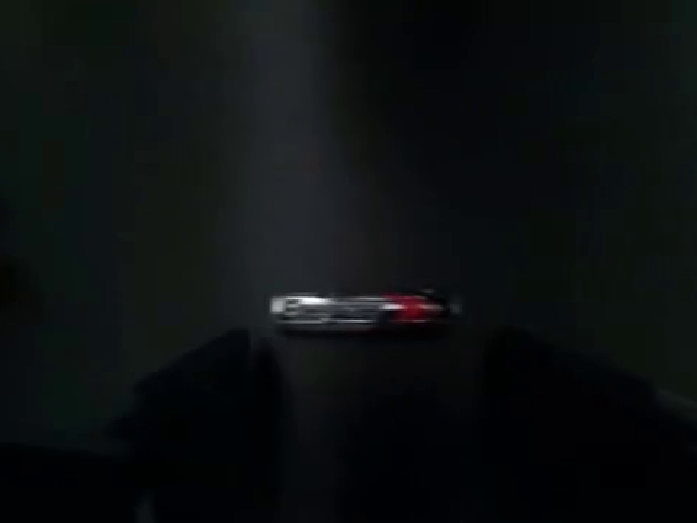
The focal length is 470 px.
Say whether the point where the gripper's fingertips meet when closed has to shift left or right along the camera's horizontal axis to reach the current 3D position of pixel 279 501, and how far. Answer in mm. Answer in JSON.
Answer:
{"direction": "left", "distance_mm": 22}

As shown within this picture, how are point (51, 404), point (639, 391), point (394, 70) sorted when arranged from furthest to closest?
point (394, 70)
point (51, 404)
point (639, 391)

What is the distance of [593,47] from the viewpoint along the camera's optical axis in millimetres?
141

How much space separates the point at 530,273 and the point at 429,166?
0.040 m

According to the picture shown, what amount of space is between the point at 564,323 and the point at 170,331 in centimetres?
10.2

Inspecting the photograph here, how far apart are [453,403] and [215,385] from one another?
63mm

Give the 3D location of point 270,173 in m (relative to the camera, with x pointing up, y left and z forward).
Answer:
(0.025, 0.022, 0.135)

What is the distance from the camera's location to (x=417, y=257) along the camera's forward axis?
0.415 feet

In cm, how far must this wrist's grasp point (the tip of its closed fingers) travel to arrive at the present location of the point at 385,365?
1.3

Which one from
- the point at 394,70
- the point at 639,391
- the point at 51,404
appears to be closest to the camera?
the point at 639,391

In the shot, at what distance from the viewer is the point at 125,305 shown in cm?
12.6

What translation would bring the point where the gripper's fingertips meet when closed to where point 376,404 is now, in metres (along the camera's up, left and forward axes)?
(-0.016, -0.002, 0.008)

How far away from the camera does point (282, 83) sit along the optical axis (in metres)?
0.142

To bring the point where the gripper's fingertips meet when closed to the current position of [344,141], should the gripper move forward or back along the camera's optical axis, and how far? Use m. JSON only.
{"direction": "forward", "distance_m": 0.027}

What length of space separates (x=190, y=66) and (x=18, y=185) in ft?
0.210

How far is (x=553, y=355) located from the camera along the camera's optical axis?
0.294 feet

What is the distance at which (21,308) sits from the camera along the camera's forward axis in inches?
5.01

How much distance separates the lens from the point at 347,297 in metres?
0.119

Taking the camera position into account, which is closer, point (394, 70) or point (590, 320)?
point (590, 320)

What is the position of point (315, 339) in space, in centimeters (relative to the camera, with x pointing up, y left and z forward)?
(-2.0, 0.9, 12.2)

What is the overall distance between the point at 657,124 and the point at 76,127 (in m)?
0.170

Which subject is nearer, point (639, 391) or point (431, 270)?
point (639, 391)

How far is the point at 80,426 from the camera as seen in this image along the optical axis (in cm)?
11.7

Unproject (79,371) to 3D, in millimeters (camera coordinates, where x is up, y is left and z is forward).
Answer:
(-29, 72, 122)

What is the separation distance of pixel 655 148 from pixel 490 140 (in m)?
0.044

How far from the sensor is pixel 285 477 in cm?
11.3

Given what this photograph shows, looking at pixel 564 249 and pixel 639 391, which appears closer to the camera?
pixel 639 391
